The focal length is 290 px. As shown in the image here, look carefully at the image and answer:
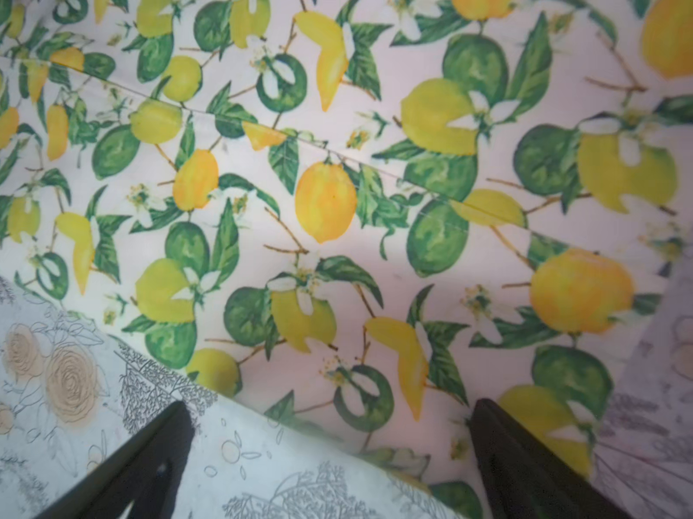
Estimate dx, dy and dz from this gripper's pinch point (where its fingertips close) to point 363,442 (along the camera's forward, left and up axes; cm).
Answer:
(1.7, -1.2, -1.7)

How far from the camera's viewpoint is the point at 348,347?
112 millimetres

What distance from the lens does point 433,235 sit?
10.5 cm

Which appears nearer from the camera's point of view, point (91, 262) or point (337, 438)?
point (337, 438)

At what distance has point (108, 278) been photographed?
13.3cm

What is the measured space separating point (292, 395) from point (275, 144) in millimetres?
95

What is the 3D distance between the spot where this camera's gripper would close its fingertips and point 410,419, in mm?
33

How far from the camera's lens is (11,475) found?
155mm

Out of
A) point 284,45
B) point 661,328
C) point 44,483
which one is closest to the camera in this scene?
point 661,328

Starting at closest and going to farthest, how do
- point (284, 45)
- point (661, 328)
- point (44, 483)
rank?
point (661, 328), point (284, 45), point (44, 483)

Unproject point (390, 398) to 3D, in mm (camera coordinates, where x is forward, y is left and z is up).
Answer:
(110, -16, -48)

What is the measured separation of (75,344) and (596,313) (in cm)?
22.5

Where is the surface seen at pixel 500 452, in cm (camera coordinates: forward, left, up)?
(8.3, -4.2, -4.9)

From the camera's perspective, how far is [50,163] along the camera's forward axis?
14.0cm

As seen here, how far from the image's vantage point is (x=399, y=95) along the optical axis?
0.11m

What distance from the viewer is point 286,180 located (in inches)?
4.52

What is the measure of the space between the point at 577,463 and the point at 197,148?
17.6 centimetres

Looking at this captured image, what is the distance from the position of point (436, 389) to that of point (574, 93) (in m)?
0.10

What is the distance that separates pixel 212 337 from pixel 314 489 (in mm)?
70

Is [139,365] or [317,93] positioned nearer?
[317,93]

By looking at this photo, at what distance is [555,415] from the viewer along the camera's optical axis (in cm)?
9.9

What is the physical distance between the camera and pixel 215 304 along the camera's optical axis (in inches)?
4.78

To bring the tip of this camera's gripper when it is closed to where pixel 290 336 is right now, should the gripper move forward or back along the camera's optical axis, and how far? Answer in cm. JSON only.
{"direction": "forward", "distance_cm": 2.1}

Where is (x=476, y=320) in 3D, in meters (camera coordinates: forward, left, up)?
(0.103, -0.044, -0.019)

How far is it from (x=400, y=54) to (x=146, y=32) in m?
0.12

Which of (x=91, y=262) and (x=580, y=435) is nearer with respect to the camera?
(x=580, y=435)

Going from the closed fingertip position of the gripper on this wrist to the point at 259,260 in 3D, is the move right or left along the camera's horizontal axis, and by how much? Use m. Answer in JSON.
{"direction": "left", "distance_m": 0.029}
